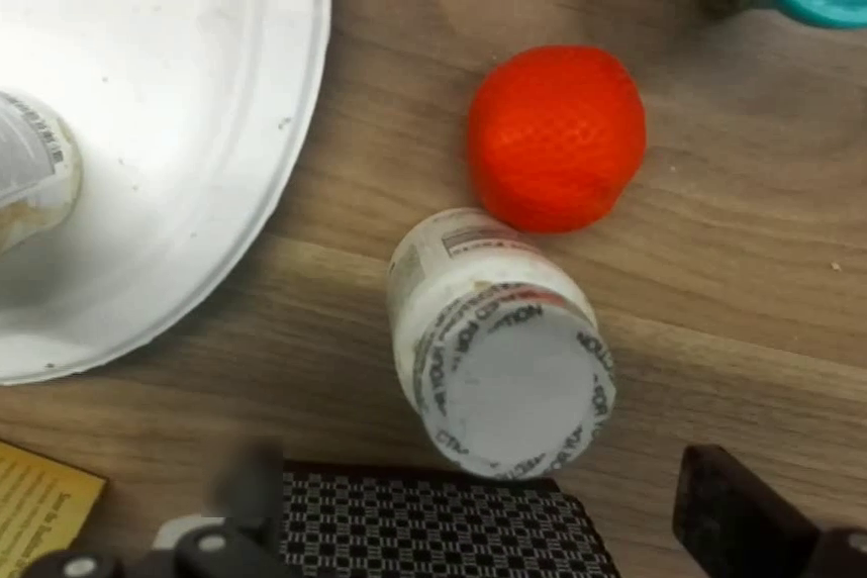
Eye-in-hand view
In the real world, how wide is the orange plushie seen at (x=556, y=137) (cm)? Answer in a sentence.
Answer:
The real-world width of the orange plushie seen at (x=556, y=137) is close to 4.3 cm.
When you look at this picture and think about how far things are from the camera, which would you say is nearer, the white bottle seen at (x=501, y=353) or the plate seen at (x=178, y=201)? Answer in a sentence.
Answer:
Looking at the white bottle seen at (x=501, y=353) and the plate seen at (x=178, y=201), the camera sits closer to the white bottle.
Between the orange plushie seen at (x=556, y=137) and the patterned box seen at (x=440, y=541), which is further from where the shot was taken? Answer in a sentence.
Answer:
When the patterned box seen at (x=440, y=541) and the orange plushie seen at (x=556, y=137) are compared by camera distance, the farther is the patterned box.
